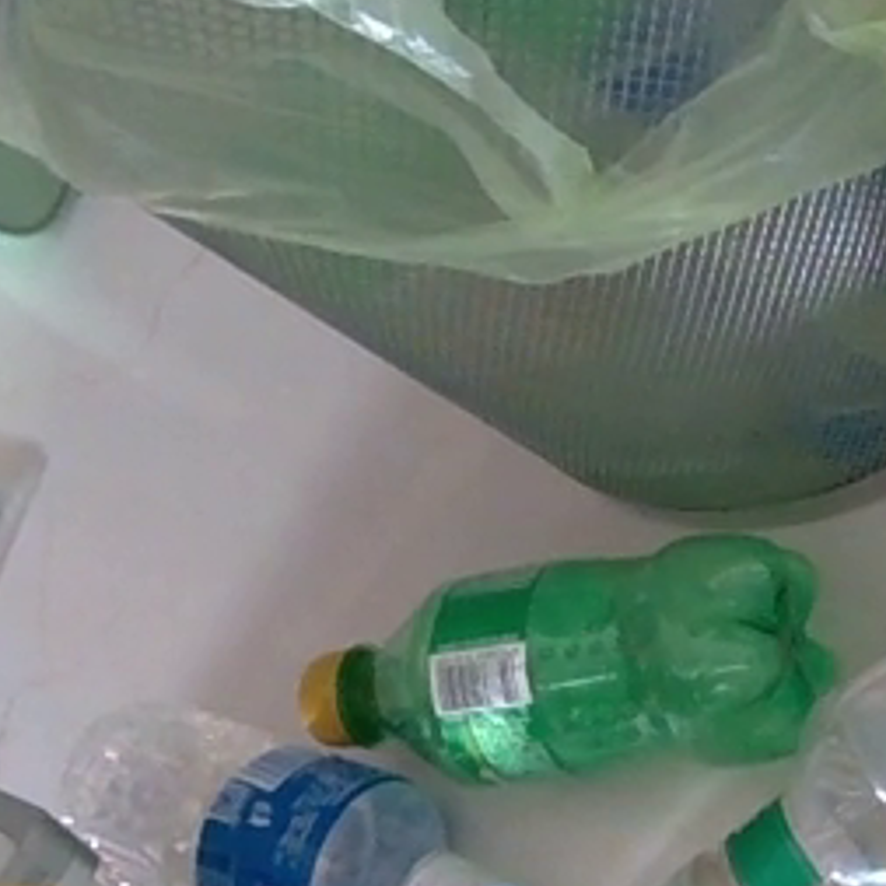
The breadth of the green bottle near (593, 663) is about 0.057m.
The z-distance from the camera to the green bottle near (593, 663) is 0.361m.
